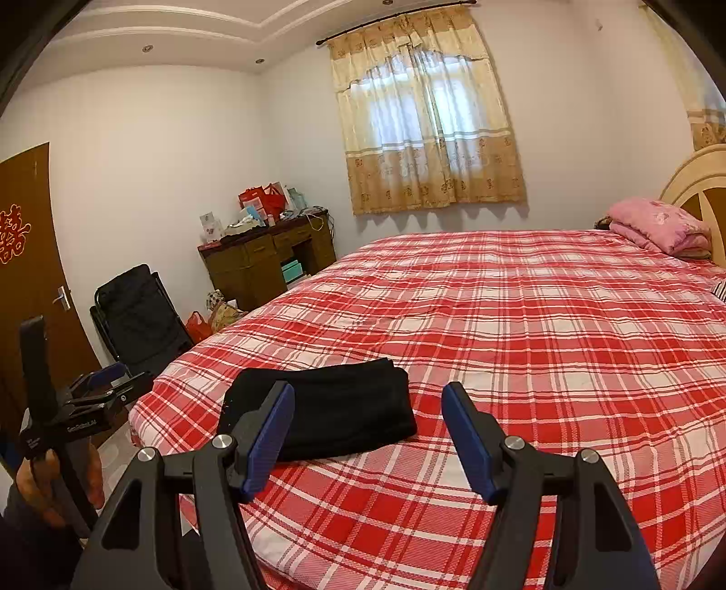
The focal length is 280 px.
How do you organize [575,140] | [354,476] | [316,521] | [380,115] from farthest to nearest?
1. [380,115]
2. [575,140]
3. [354,476]
4. [316,521]

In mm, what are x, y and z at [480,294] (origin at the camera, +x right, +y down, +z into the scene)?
(270, -41, 620)

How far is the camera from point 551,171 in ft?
5.002

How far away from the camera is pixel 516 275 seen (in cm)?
68.6

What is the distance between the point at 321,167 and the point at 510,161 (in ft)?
5.398

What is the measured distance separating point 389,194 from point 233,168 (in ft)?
4.580

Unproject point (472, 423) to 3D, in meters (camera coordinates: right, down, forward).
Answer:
(0.038, 0.040, 0.089)

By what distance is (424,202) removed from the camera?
2.053 m

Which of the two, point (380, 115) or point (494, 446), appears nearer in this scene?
point (494, 446)

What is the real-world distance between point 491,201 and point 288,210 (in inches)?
68.05

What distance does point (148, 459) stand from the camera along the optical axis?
0.195 ft

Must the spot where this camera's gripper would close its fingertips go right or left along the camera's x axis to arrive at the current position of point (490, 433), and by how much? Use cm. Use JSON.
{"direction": "right", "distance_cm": 4.1}

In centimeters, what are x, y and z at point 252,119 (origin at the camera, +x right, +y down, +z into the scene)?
(-112.5, -191.8, 211.5)

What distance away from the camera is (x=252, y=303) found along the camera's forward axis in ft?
6.179

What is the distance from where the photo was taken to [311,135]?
2.205 meters

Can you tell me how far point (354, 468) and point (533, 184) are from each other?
7.104ft

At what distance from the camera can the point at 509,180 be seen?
168.9 cm

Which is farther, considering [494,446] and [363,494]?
[363,494]

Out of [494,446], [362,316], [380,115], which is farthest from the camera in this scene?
[380,115]

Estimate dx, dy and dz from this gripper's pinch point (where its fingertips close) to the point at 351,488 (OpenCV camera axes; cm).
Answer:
(-1.7, 14.9, 12.3)

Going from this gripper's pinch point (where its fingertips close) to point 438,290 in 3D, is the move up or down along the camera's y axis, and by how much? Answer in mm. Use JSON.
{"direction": "up", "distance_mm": 91}

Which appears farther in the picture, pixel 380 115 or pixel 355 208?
pixel 355 208

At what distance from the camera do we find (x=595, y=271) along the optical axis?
1.975ft

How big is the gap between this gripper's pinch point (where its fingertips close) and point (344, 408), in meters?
0.237

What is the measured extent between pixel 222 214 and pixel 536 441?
7.920ft

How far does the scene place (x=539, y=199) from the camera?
5.463 ft

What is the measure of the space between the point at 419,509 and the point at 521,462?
0.208 meters
